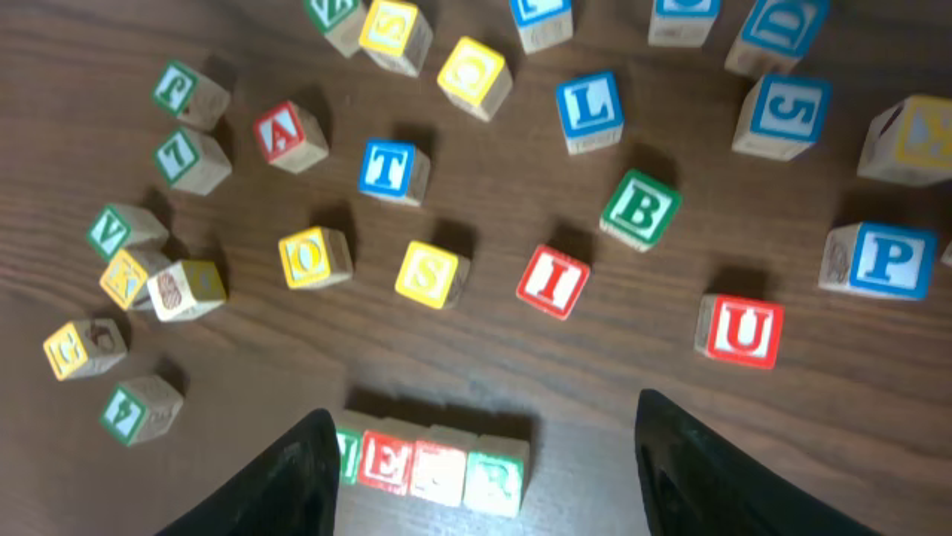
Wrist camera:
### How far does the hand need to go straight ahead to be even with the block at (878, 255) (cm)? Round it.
about 13 cm

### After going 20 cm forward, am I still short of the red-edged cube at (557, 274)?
no

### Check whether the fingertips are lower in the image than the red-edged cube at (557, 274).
yes

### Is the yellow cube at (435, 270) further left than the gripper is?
yes

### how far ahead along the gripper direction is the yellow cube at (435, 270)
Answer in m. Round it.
about 0.17 m

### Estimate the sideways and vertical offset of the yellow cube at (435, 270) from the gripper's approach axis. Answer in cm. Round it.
left 2 cm, down 4 cm

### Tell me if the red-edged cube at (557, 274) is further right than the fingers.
yes

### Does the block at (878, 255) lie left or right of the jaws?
right

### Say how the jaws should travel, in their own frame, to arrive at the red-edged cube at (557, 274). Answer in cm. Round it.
right 4 cm, down 4 cm, forward 15 cm

